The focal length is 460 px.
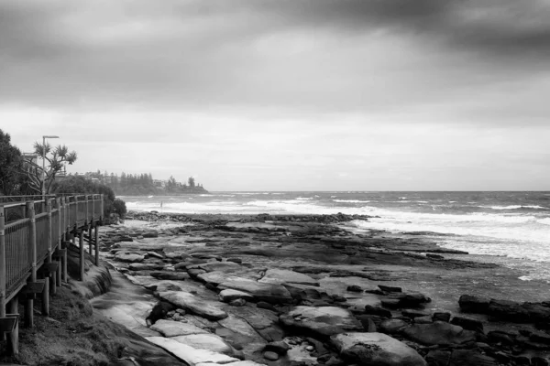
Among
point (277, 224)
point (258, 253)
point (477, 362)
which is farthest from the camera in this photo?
point (277, 224)

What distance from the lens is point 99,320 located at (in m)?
10.9

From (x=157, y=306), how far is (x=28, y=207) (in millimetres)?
7617

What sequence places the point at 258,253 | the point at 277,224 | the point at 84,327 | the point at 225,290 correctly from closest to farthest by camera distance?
the point at 84,327
the point at 225,290
the point at 258,253
the point at 277,224

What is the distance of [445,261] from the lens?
29.9 m

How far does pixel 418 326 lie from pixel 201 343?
7036 mm

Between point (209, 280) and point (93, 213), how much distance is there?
19.5 feet

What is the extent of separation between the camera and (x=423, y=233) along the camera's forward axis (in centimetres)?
4825

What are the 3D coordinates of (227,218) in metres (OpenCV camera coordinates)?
(-7.81, 5.84, 75.88)

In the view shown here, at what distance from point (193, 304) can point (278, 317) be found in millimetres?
3009

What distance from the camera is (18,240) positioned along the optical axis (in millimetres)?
7637

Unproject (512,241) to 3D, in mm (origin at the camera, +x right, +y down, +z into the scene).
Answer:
(20815, 5094, 40156)

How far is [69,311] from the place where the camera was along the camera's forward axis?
10.2 m

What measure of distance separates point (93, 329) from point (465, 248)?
33010 millimetres

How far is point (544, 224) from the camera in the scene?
2106 inches

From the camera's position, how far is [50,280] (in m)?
11.0

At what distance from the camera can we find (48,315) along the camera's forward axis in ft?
31.2

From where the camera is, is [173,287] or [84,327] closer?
[84,327]

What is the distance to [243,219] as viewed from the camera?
7169cm

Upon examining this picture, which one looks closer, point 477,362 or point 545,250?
point 477,362

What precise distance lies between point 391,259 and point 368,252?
10.5 ft

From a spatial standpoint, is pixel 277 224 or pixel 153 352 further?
pixel 277 224

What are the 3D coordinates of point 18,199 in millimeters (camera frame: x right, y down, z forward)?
(-13112, 868, 23484)
